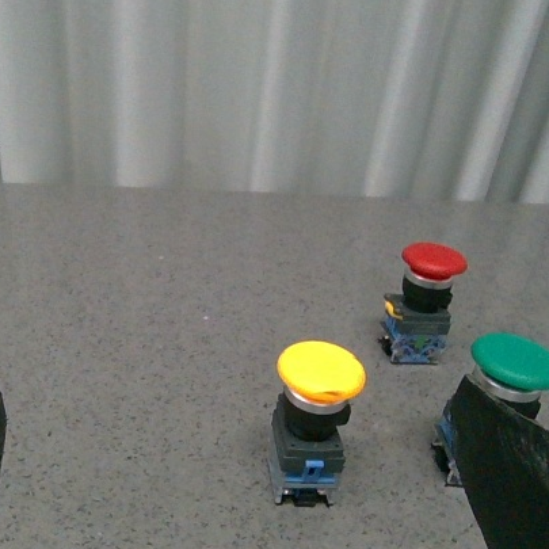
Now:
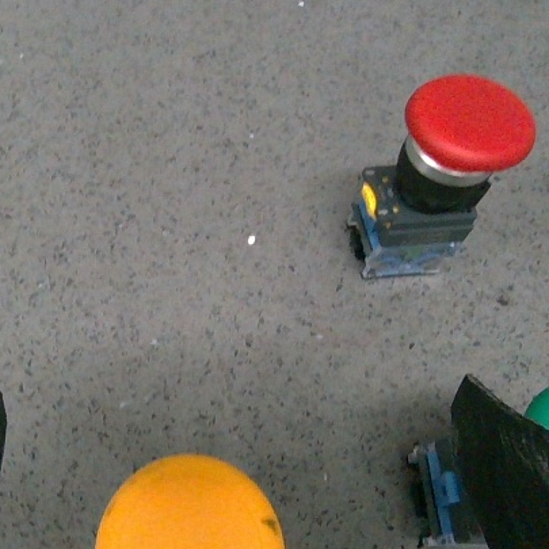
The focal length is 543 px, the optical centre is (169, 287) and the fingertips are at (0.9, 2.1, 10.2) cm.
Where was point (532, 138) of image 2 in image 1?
[466, 262]
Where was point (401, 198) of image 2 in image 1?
[407, 306]
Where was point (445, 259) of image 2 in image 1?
[439, 352]
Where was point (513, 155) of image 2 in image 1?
[458, 268]
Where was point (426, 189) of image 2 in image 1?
[419, 293]
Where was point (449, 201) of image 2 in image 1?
[432, 300]
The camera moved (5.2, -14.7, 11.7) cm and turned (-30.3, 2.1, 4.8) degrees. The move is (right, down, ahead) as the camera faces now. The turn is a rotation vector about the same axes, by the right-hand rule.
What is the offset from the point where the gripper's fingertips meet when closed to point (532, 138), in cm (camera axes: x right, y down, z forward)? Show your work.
In image 1: (466, 262)
Lens distortion: small
With the camera's turn undone = (466, 262) rotated by (30.3, -2.1, -4.8) degrees = (480, -92)
Shift in y = -92 - 138 = -230 px
Pixels from centre = -92 - 287 = -379 px
Depth = (focal length * move down - pixels from centre * move ahead) / shift = (543 * (-14.7) - (-379) * 11.7) / (-230) = (-7982.1 - (-4434.3)) / (-230) = -3547.8 / (-230) = 15.4 cm
Right of the camera = (x - centre x) * depth / focal length = (532 - 169) * 15.4 / 543 = 10.3 cm
Down from the camera = (y - centre y) * depth / focal length = (138 - 287) * 15.4 / 543 = -4.2 cm
From the fingertips = (right, down, depth) - fingertips = (10.3, -4.2, 15.4) - (0.9, 2.1, 10.2) = (9.4, -6.3, 5.2) cm
Between the fingers? no
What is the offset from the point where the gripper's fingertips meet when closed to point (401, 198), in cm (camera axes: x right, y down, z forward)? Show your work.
In image 1: (407, 306)
Lens distortion: small
With the camera's turn undone = (407, 306) rotated by (30.3, -2.1, -4.8) degrees = (403, -26)
Shift in y = -26 - 198 = -224 px
Pixels from centre = -26 - 287 = -313 px
Depth = (focal length * move down - pixels from centre * move ahead) / shift = (543 * (-14.7) - (-313) * 11.7) / (-224) = (-7982.1 - (-3662.1)) / (-224) = -4320 / (-224) = 19.3 cm
Right of the camera = (x - centre x) * depth / focal length = (401 - 169) * 19.3 / 543 = 8.2 cm
Down from the camera = (y - centre y) * depth / focal length = (198 - 287) * 19.3 / 543 = -3.2 cm
From the fingertips = (right, down, depth) - fingertips = (8.2, -3.2, 19.3) - (0.9, 2.1, 10.2) = (7.3, -5.3, 9.1) cm
Between the fingers? no
